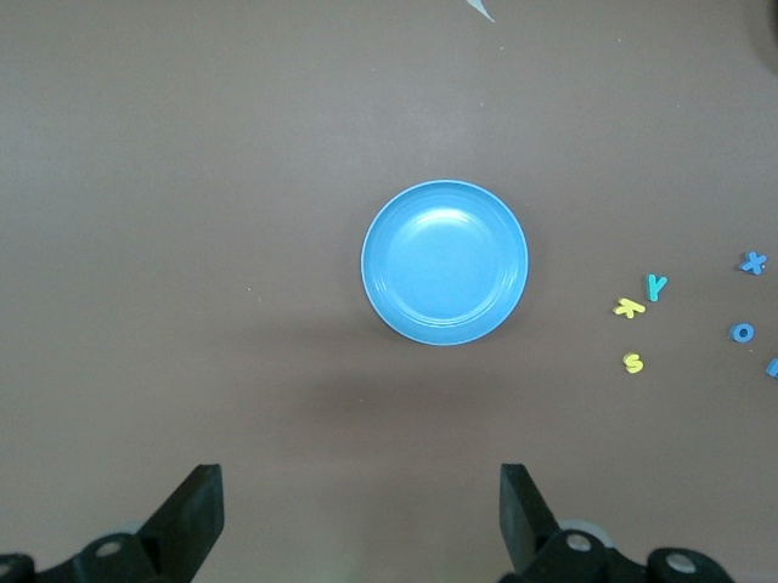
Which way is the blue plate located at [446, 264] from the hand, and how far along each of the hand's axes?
Right 0.075 meters, then up 0.066 meters, then forward 0.420 meters

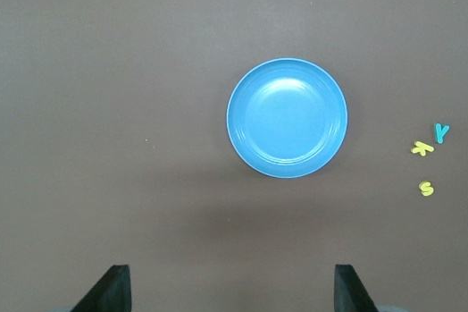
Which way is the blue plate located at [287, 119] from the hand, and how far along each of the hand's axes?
Right 0.063 meters, then up 0.062 meters, then forward 0.428 meters

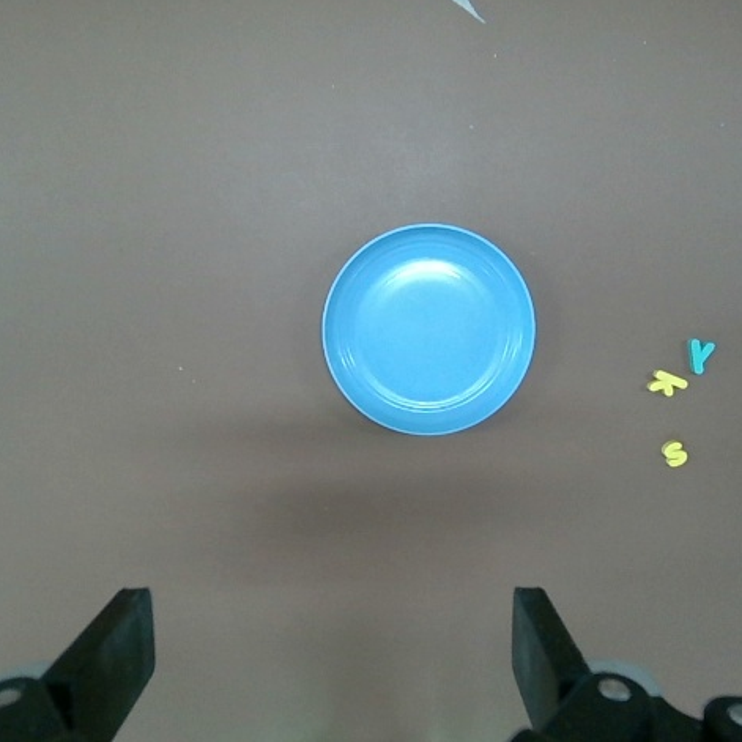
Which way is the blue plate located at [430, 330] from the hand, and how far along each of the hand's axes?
Right 0.064 meters, then up 0.064 meters, then forward 0.428 meters

